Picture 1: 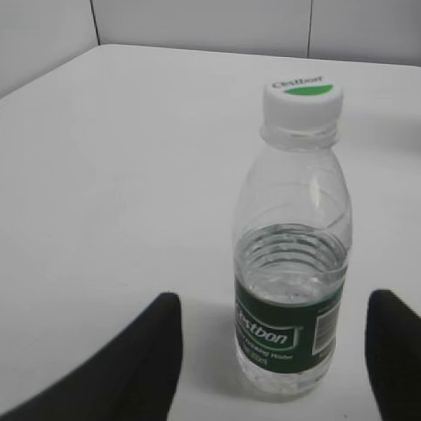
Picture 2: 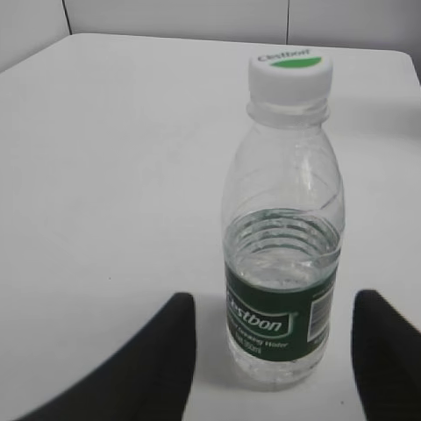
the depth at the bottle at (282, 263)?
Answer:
Maybe 18.9 cm.
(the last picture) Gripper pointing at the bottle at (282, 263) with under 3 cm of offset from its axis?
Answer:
Yes.
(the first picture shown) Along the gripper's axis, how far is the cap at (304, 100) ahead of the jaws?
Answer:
Roughly 6.2 cm ahead of the tips.
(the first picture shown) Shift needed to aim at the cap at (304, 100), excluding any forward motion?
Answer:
Needs 1.1 cm right and 5.2 cm up to point at the cap at (304, 100).
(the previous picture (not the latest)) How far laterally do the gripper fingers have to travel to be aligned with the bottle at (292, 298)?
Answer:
0.9 cm right.
